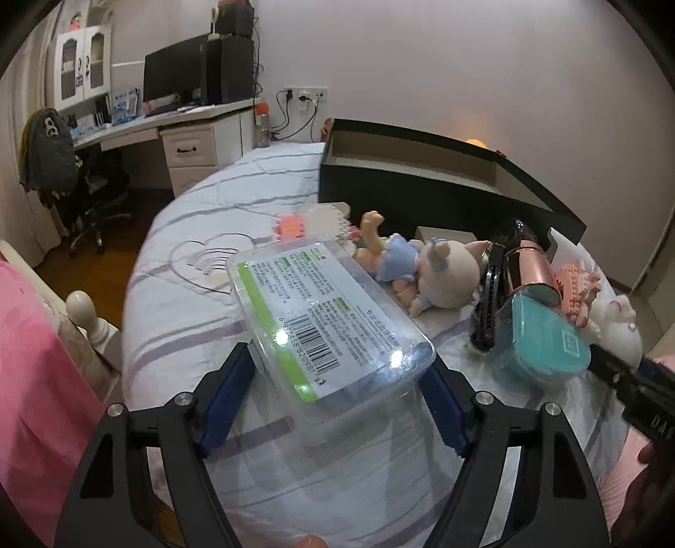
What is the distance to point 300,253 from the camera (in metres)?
0.123

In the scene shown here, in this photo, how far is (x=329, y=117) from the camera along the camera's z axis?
1.240 metres

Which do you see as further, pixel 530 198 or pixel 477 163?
pixel 477 163

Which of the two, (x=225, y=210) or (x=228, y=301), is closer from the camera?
(x=228, y=301)

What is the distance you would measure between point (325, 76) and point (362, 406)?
1.500m

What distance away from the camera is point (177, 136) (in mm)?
876

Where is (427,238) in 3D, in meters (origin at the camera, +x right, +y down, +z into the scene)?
(0.069, -0.028, 0.176)

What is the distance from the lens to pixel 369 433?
92 mm

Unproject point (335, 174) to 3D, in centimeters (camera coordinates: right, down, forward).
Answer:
(0.3, -7.2, 17.2)

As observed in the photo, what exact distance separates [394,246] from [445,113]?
1.412 m

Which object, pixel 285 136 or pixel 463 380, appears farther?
pixel 285 136

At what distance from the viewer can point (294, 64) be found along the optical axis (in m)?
1.045

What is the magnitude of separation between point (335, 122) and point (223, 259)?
280 mm

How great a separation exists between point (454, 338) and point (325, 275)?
82 mm

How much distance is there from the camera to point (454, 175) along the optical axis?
0.351 metres

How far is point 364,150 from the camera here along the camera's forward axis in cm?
35.8

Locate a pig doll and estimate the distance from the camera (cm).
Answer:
[430,274], 13.6 cm

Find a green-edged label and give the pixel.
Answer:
(329, 321)

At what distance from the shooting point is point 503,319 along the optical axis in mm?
121
